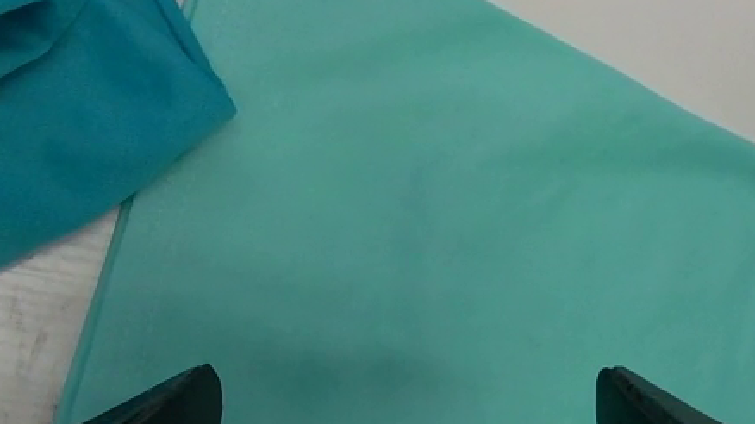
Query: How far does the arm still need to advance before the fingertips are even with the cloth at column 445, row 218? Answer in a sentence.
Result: Projected onto the approach axis, the distance from the fingertips to the cloth at column 445, row 218 comes to 0.098 m.
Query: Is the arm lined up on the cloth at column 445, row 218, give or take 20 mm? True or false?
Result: False.
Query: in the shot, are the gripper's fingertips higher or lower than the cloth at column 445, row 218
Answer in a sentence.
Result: In the shot, the gripper's fingertips appear lower than the cloth at column 445, row 218.
